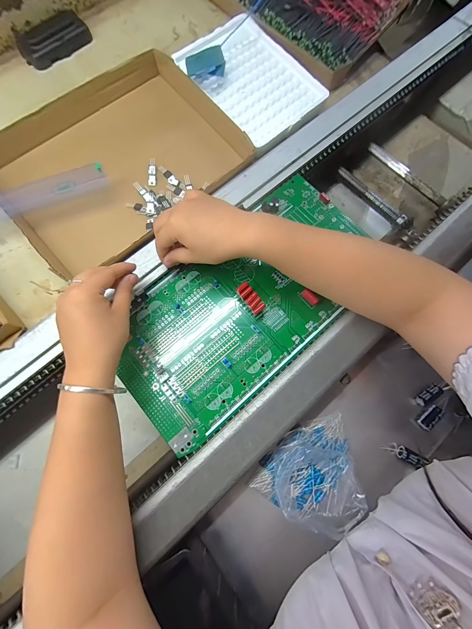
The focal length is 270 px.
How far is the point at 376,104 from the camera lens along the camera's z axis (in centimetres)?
40.2

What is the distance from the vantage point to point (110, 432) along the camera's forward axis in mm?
253

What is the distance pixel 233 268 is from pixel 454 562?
1.051 feet

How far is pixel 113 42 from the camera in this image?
43.0 centimetres

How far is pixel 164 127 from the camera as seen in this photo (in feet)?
1.352

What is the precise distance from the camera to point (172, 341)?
1.069ft

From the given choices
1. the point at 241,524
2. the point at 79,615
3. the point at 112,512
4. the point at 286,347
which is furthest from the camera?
the point at 241,524

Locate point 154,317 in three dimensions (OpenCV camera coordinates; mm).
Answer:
(-102, 4, 334)

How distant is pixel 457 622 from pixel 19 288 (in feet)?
1.639

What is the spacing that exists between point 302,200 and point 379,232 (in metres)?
0.199

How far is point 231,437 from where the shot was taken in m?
0.284

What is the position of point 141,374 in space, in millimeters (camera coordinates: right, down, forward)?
(-112, 71, 315)

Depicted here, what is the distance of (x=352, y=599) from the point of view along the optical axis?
193 millimetres

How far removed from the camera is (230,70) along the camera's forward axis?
41.3 centimetres

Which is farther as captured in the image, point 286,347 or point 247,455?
point 286,347

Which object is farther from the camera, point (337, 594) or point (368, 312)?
point (368, 312)

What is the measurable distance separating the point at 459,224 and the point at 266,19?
427 mm

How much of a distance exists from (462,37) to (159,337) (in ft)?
2.225

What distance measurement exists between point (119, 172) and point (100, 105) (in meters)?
0.098

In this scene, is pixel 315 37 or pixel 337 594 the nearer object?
pixel 337 594

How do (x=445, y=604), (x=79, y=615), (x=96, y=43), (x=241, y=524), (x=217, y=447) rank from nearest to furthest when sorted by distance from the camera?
(x=445, y=604)
(x=79, y=615)
(x=217, y=447)
(x=241, y=524)
(x=96, y=43)

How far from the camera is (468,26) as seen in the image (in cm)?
43.5

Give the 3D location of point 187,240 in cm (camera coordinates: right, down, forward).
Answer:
(-5.0, -7.6, 27.4)
